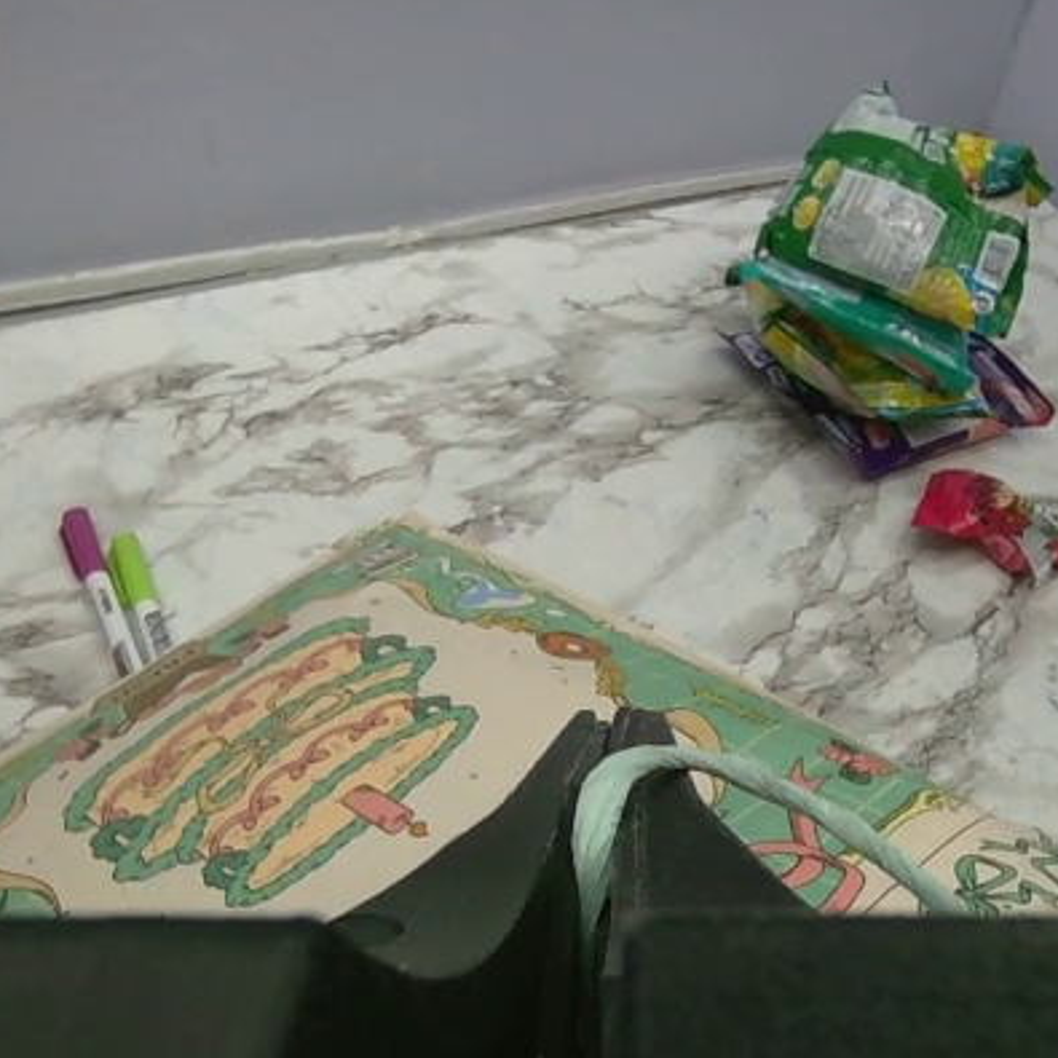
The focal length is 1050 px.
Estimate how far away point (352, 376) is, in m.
0.579
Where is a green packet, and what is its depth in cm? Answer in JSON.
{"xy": [906, 207], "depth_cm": 53.4}
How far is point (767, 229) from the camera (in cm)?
55.5
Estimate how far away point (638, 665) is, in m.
0.270
